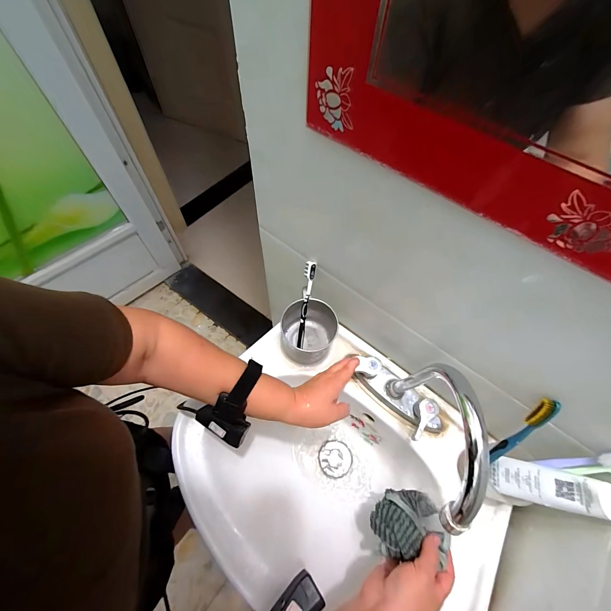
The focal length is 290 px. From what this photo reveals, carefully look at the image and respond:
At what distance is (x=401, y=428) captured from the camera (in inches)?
19.01

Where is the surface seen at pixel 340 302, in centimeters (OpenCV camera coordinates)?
(5.7, -0.4, 48.3)

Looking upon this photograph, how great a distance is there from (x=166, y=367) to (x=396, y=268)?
0.302 metres

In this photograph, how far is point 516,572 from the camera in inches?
15.20

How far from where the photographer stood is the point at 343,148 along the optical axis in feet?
0.916

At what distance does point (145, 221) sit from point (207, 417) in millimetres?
1059

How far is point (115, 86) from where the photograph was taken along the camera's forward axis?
1.032 meters

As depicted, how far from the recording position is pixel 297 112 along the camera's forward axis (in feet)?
1.129

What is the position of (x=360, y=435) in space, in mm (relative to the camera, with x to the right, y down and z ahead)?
(104, 247, 559)

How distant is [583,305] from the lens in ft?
0.819

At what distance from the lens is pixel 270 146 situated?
38.0cm

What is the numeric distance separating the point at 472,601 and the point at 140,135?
1.644 metres

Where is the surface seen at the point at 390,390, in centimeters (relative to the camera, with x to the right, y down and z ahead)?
(13.7, 13.7, 47.2)

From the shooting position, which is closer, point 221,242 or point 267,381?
point 267,381

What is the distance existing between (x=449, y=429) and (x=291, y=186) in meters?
0.453

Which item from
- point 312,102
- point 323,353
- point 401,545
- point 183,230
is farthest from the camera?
point 183,230

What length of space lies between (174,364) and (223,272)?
4.697 feet

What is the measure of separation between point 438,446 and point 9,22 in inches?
50.15

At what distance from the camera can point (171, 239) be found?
1392 mm

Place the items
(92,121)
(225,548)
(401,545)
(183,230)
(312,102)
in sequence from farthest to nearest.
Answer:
(183,230)
(92,121)
(225,548)
(401,545)
(312,102)

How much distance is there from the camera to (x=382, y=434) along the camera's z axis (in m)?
0.518

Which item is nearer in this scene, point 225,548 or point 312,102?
point 312,102

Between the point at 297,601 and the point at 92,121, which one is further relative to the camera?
the point at 92,121
